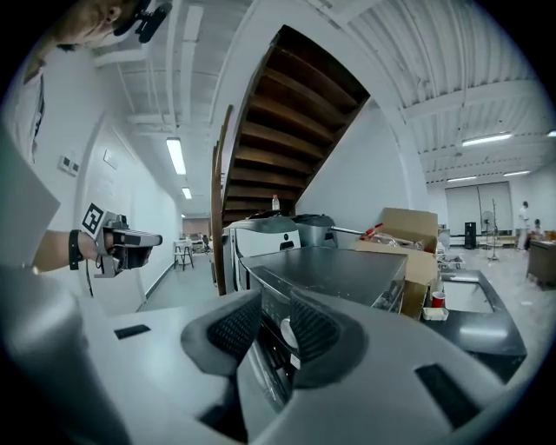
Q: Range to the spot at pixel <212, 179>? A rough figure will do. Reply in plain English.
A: The depth is 172 cm.
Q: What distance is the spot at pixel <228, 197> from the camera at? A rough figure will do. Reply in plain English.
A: Depth: 174 cm.
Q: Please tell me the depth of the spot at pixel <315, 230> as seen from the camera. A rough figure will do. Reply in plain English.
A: Maybe 136 cm.
